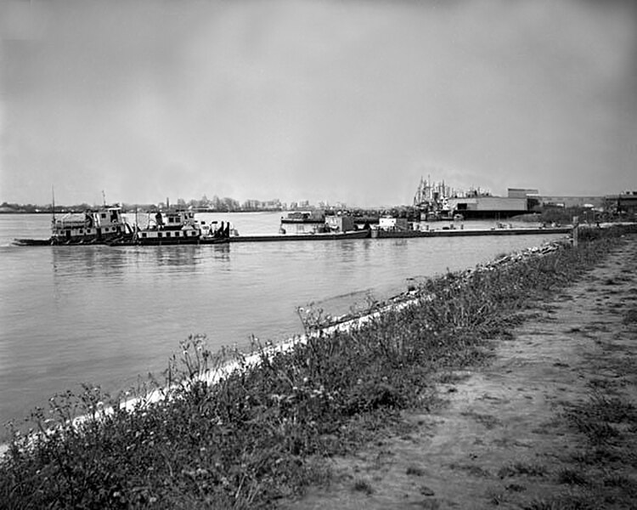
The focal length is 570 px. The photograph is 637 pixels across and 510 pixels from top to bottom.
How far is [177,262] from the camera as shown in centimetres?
4097

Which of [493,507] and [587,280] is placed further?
[587,280]

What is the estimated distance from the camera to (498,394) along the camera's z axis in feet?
18.1

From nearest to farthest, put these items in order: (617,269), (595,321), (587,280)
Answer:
(595,321)
(587,280)
(617,269)

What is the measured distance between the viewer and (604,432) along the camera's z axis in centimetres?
441

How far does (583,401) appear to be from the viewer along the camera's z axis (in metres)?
5.18

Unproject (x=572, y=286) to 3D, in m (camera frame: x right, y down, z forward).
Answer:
(5.60, 0.68, 12.53)

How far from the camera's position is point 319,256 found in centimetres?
4372

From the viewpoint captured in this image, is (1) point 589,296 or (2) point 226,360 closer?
(2) point 226,360

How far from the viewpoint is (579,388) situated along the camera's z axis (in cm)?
557

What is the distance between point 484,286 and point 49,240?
61654 mm

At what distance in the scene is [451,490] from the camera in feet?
11.9

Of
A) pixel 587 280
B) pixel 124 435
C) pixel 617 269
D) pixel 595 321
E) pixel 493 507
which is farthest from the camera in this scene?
pixel 617 269

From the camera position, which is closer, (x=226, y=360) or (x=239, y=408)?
(x=239, y=408)

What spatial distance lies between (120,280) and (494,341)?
25.3 meters

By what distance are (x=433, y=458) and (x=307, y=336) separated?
334 cm

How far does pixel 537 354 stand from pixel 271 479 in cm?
441

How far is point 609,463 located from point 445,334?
384 centimetres

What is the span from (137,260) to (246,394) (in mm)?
39574

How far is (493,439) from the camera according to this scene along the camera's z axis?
443 cm

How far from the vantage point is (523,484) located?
12.0 feet

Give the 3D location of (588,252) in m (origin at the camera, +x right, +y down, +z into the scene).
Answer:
(9.37, -0.10, 19.70)

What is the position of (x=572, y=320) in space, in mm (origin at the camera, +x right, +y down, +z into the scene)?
(3957, 1027, 8852)
